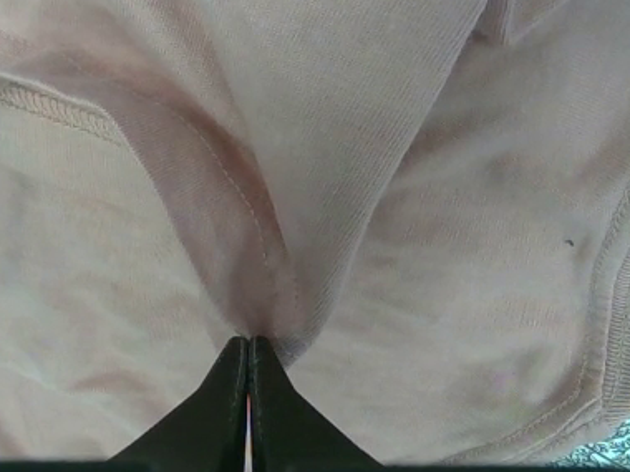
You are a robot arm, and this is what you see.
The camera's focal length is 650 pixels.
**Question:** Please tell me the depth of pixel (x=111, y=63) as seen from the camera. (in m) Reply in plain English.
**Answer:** 0.161 m, roughly.

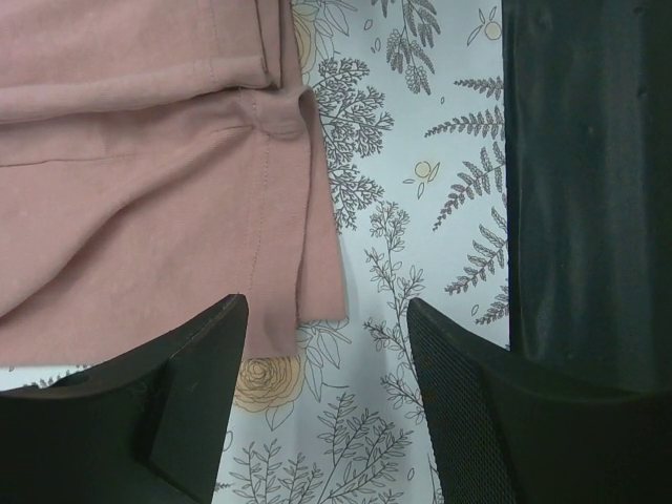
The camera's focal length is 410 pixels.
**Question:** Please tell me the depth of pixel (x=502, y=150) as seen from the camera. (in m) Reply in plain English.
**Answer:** 0.188 m, roughly.

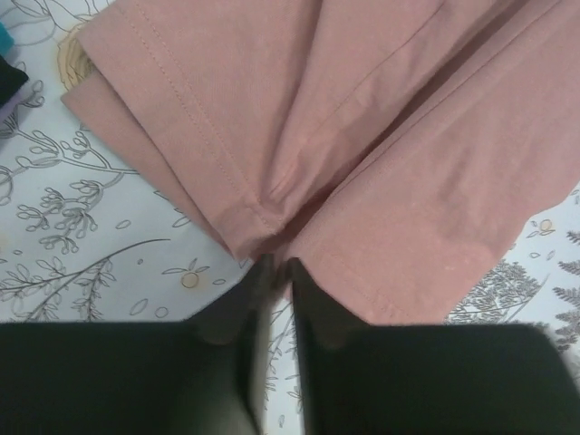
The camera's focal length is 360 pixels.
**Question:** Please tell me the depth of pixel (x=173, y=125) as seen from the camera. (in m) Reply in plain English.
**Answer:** 0.152 m, roughly.

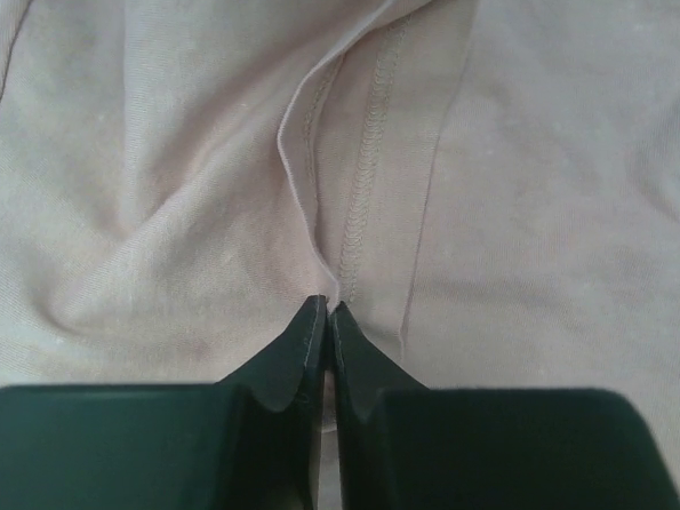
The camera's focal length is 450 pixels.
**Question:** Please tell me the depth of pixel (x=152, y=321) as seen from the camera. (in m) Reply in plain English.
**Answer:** 0.143 m, roughly.

